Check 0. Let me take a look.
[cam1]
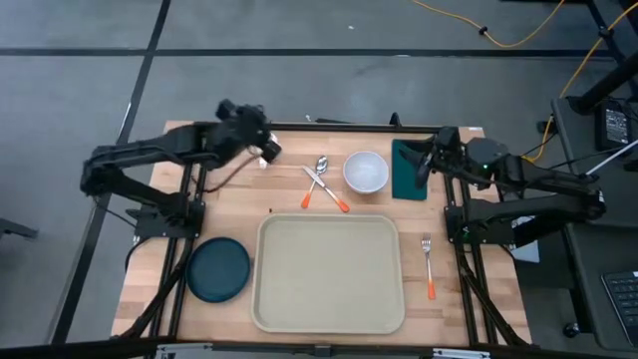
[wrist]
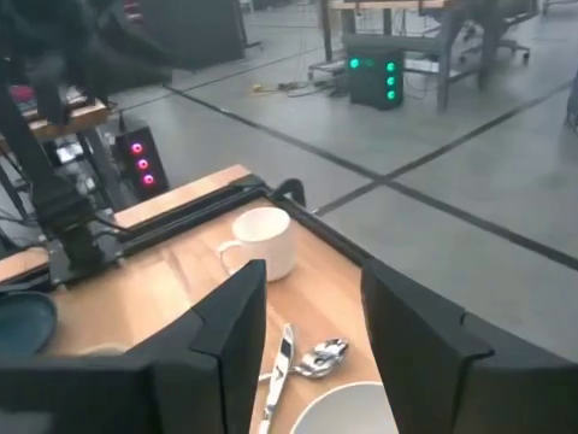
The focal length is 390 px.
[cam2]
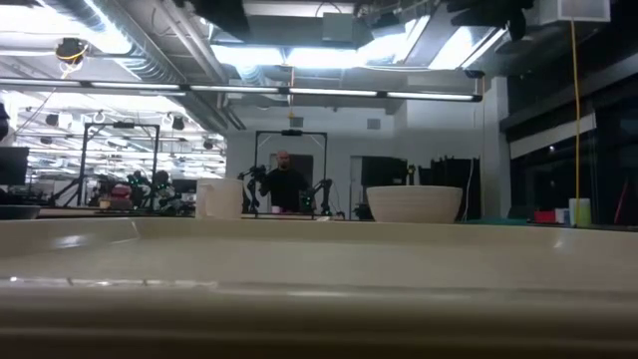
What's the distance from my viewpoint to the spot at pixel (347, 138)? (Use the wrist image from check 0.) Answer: about 334.1 cm
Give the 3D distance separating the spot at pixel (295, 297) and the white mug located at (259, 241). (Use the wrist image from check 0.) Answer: about 9.9 cm
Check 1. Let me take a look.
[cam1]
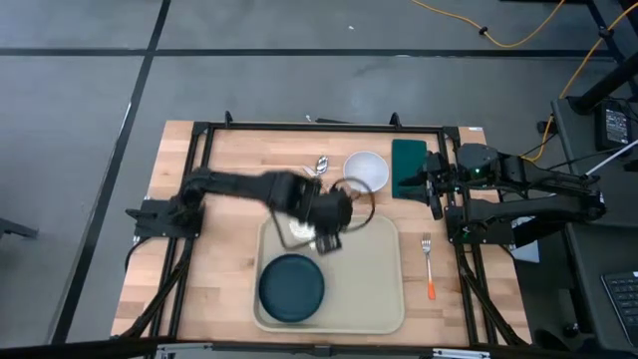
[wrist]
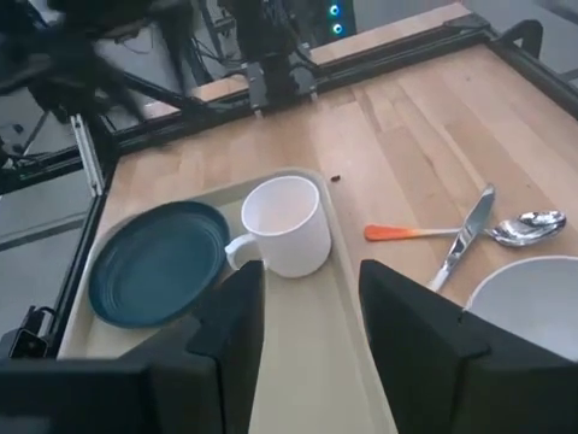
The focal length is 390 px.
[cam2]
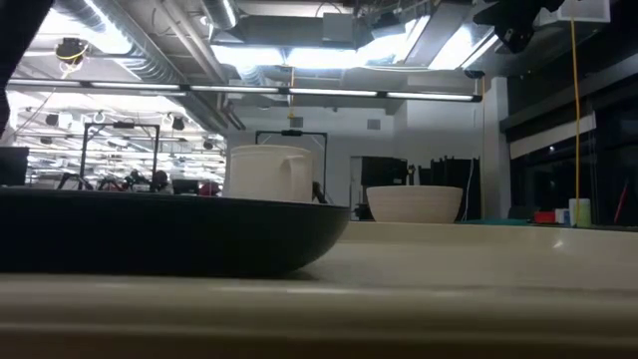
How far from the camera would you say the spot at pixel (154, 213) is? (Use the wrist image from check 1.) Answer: about 56.7 cm
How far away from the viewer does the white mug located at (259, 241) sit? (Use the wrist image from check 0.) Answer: about 56.1 cm
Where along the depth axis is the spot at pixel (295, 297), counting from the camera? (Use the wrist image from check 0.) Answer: about 57.7 cm
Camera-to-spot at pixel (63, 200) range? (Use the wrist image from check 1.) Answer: about 248.4 cm
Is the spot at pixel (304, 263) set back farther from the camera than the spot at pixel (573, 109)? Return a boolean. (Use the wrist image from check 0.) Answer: false
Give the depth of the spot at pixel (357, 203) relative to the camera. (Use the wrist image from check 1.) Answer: about 51.7 cm
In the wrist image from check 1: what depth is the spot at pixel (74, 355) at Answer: about 44.9 cm
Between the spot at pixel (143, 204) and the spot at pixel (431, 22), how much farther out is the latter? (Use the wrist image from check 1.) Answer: about 14.6 cm
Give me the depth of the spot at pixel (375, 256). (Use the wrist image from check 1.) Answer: about 45.1 cm
